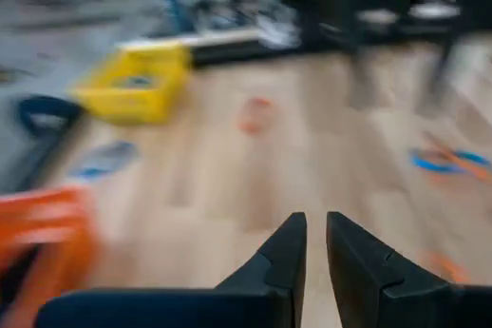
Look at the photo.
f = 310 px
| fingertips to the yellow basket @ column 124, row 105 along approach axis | 31.9 centimeters |
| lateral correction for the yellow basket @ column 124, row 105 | 23.3 centimeters to the left |
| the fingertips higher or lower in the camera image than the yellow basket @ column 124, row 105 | lower |
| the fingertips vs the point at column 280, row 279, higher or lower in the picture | higher |
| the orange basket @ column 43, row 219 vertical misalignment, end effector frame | 7.4 centimeters down |
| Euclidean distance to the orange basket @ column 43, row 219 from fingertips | 28.0 centimeters |
